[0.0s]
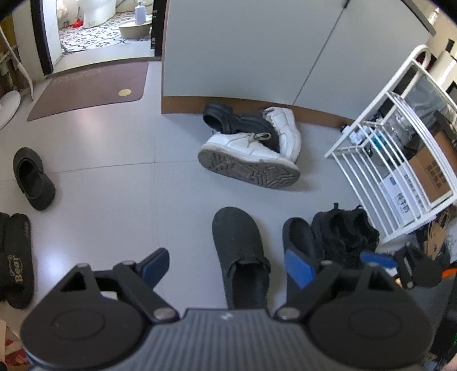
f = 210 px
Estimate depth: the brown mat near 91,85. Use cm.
72.0 centimetres.
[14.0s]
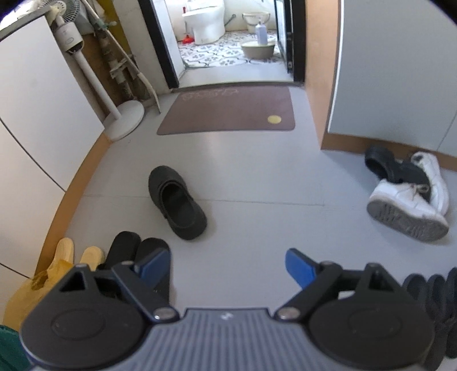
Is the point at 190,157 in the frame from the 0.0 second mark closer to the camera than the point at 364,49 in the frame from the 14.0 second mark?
No.
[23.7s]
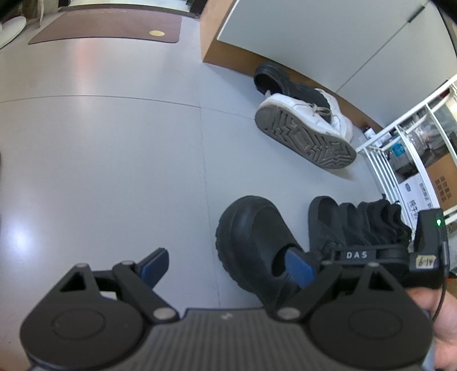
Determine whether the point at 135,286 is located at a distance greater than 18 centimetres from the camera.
No.
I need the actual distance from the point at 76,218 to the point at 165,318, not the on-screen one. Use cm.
28.8 centimetres.
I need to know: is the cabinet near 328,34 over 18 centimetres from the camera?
Yes.
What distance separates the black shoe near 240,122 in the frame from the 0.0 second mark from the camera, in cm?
63.4 centimetres.
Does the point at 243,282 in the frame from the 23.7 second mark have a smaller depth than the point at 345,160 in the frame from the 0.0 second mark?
Yes.
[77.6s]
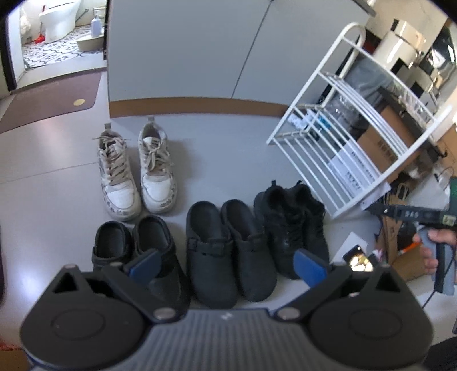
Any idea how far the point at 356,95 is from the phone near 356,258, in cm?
61.7 centimetres.
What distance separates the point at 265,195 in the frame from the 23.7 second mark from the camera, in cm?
41.8 centimetres.
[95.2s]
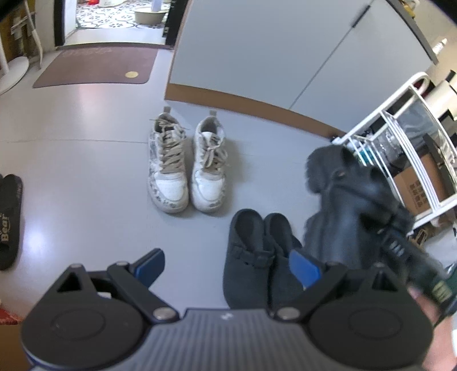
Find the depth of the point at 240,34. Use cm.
49.3 centimetres.
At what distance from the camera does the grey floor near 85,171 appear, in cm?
51.1 centimetres.
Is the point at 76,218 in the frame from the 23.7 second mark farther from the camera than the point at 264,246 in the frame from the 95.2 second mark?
No.
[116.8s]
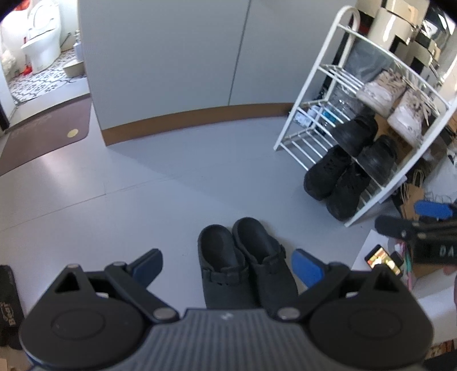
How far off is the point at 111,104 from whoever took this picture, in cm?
56.3 centimetres.
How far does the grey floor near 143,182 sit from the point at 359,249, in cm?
78.8 centimetres.
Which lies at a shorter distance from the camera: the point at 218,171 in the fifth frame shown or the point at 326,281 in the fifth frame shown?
The point at 326,281 in the fifth frame shown.
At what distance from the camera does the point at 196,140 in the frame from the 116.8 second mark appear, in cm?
78.0 centimetres.
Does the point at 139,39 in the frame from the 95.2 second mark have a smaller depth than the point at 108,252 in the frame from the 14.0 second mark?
No.
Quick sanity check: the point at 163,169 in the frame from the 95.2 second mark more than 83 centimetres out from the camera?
No.
